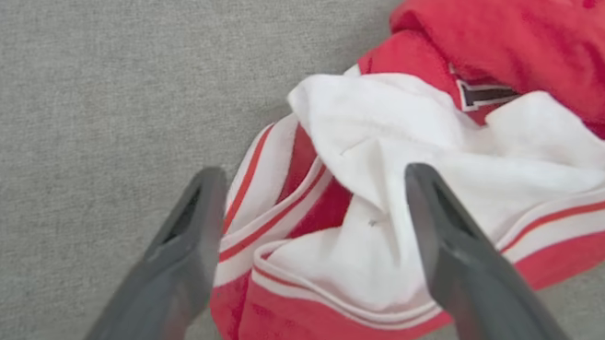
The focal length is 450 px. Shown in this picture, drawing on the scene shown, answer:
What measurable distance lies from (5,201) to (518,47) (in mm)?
214

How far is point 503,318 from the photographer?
2.66 inches

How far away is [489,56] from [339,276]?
99 millimetres

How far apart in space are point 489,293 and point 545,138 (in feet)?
0.314

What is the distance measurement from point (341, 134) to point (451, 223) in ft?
0.222

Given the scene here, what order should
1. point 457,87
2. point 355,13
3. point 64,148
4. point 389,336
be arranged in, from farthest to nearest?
point 355,13, point 64,148, point 457,87, point 389,336

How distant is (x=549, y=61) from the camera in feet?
0.522

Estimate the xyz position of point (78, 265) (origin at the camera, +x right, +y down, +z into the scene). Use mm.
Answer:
(-87, 37, 184)

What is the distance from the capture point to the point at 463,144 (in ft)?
0.523

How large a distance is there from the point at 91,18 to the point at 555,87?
22.4 centimetres

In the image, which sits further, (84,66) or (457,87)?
(84,66)

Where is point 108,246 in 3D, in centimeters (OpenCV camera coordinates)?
(-7.7, 3.0, 18.8)

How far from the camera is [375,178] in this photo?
14.3cm

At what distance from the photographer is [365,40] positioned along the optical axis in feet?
0.781

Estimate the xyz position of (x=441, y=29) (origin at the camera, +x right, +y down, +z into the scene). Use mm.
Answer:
(54, -55, 170)

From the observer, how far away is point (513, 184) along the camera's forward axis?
0.144m

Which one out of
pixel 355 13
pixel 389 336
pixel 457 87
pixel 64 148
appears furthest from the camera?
pixel 355 13

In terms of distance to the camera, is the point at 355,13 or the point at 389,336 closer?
the point at 389,336

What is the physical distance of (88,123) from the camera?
0.208 meters

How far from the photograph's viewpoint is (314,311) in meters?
0.148

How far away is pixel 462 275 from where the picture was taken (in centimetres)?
7.6

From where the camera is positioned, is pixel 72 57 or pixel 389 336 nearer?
pixel 389 336

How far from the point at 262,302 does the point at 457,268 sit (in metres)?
0.088
